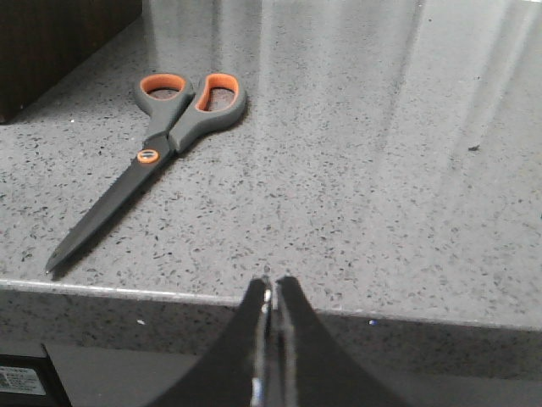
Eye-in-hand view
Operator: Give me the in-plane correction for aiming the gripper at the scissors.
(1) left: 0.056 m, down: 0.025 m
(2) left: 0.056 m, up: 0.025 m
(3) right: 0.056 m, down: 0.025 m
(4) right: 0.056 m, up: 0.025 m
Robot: 2
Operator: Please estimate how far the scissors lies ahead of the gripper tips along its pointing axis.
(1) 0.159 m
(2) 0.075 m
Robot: 1
